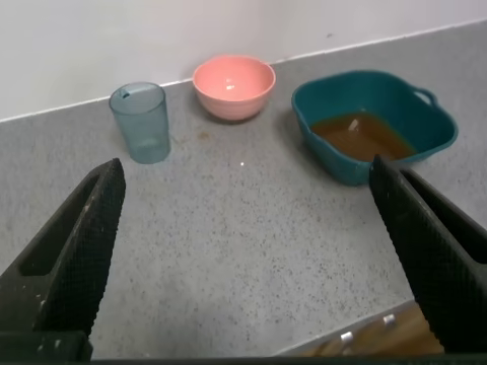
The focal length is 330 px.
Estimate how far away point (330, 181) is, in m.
0.514
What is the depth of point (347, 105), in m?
0.592
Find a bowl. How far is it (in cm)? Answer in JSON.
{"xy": [233, 86], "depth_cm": 64.1}
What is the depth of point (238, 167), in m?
0.540
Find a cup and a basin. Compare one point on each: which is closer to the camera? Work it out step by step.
Cup: at (140, 123), depth ≈ 48.2 cm
Basin: at (375, 125), depth ≈ 57.9 cm
Comparison: 48.2 < 57.9
Closer to the camera: cup
